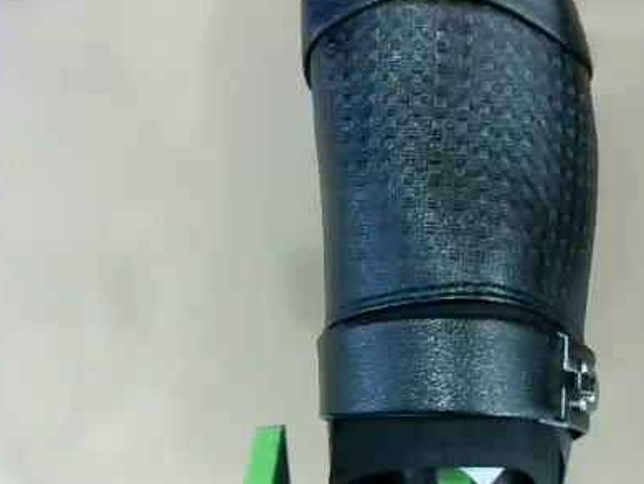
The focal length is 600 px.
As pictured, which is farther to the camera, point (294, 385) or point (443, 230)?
point (294, 385)

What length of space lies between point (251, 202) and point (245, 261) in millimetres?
25

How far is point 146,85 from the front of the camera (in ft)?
0.704

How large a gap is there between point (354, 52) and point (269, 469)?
103 millimetres

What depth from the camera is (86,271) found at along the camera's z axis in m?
0.251

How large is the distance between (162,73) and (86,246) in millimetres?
85

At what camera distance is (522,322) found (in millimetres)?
133

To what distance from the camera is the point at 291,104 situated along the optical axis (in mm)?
206

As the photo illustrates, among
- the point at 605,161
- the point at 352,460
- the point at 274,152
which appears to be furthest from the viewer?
the point at 274,152

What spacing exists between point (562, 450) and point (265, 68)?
15.3 centimetres

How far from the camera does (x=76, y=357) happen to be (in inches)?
10.69

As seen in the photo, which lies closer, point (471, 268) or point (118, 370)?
point (471, 268)

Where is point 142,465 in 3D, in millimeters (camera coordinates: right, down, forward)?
(-95, 115, 289)

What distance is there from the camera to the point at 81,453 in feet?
0.976

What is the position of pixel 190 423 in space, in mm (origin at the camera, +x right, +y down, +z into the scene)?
(-63, 85, 270)

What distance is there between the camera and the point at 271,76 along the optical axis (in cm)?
20.3

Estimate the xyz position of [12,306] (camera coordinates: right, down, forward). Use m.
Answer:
(-0.154, 0.029, 0.270)

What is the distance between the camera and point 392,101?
14.4 centimetres

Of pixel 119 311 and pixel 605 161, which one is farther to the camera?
pixel 119 311

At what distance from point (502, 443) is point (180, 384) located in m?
0.174

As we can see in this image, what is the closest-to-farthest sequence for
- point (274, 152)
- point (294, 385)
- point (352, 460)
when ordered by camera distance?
point (352, 460), point (274, 152), point (294, 385)

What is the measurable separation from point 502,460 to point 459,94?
0.086 meters

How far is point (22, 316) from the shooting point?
27.1 centimetres
